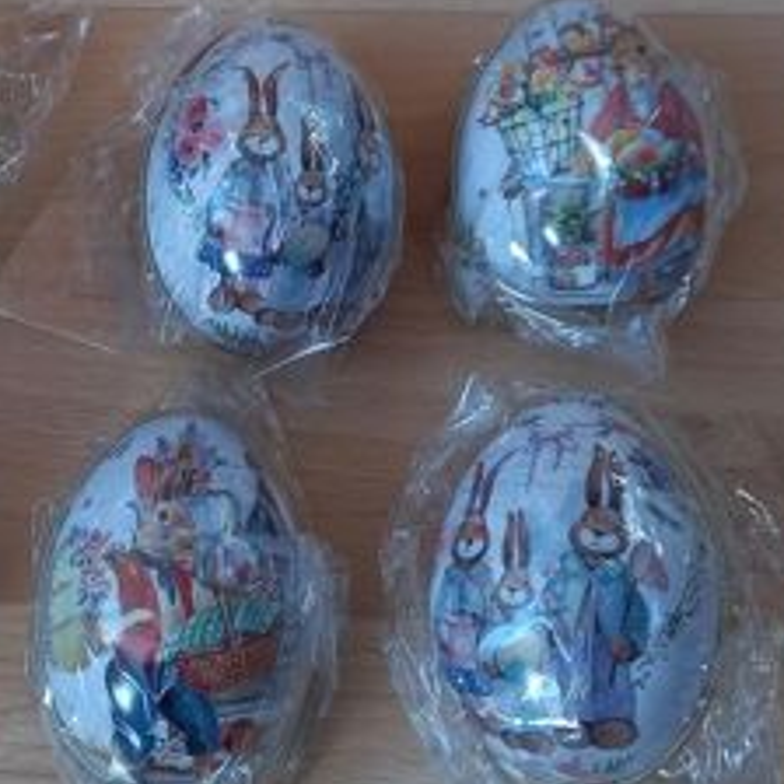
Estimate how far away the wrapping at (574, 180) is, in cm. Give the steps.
Edges: (590, 0), (590, 352)
Real size ≈ 6.6 cm
Size in pixels = 352 - 0 = 352 px
Focal length ≈ 1620 px
Distance from the camera = focal length * real size / size in pixels = 1620 * 6.6 / 352 = 30.4 cm
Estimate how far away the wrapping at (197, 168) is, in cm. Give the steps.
Edges: (9, 255), (401, 255)
Real size ≈ 7.3 cm
Size in pixels = 401 - 9 = 392 px
Distance from the camera = focal length * real size / size in pixels = 1620 * 7.3 / 392 = 30.2 cm
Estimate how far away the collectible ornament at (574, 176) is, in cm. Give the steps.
Edges: (592, 0), (592, 350)
Real size ≈ 6.5 cm
Size in pixels = 350 - 0 = 350 px
Distance from the camera = focal length * real size / size in pixels = 1620 * 6.5 / 350 = 30.1 cm
